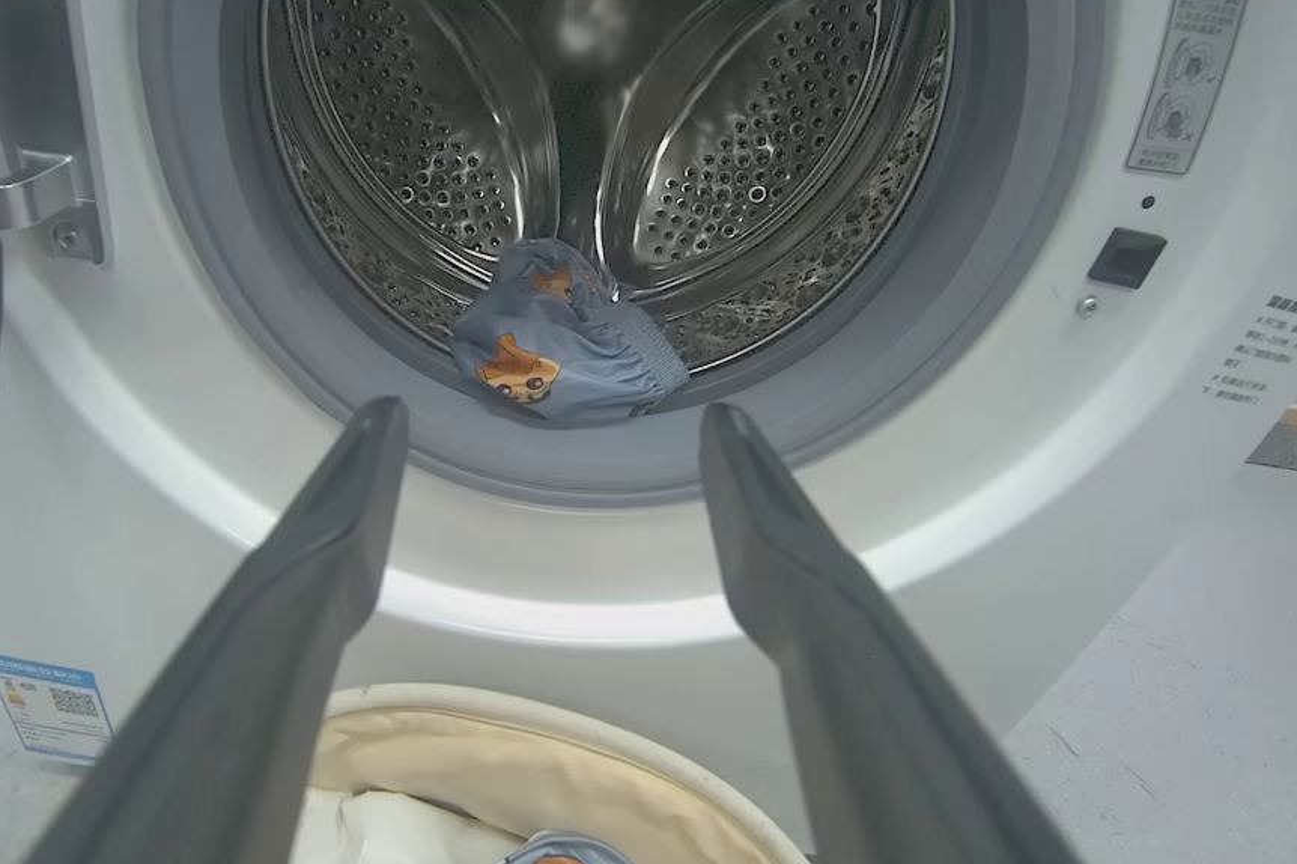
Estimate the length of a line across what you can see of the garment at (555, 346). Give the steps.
Real size: about 11.1 cm
Opposite edges: (482, 292), (642, 410)
Size in the image = sqrt((642 - 482)^2 + (410 - 292)^2) = 199 px
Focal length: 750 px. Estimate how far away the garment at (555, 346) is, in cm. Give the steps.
Depth = focal length * real size / size in the image = 750 * 11.1 / 199 = 41.8 cm
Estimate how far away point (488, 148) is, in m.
0.654
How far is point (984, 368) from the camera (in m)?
0.312
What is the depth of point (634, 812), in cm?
37.0
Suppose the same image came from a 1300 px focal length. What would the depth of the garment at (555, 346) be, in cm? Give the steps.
Depth = focal length * real size / size in the image = 1300 * 11.1 / 199 = 72.5 cm
